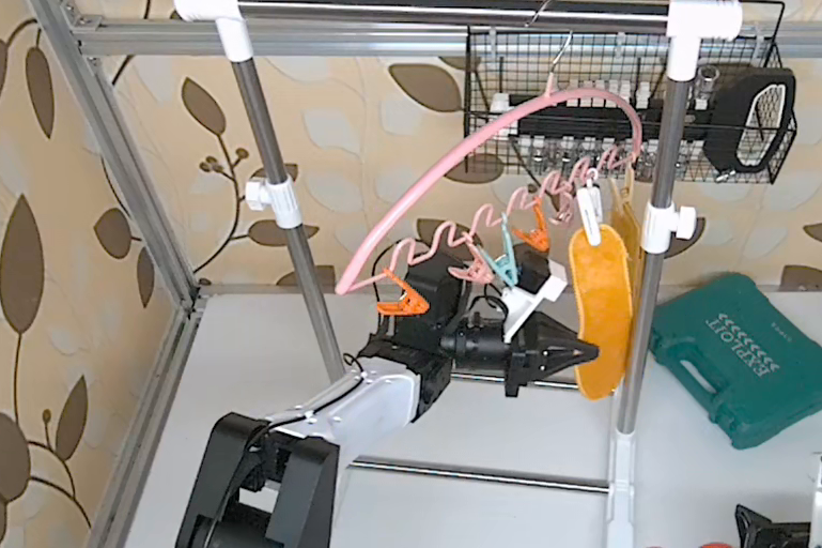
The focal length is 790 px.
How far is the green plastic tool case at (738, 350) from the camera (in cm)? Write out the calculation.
Edge pixels: (690, 390), (787, 310)
Actual span ~ 18.8 cm
Span in pixels = sqrt((787 - 690)**2 + (390 - 310)**2) = 126 px
Depth = focal length * actual span / span in pixels = 790 * 18.8 / 126 = 117.9 cm
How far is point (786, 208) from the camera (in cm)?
114.6
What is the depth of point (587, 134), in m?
0.862
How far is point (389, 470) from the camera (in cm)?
98.8
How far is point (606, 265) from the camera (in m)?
0.806
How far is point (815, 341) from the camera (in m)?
1.109
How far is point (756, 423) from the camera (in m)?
1.030
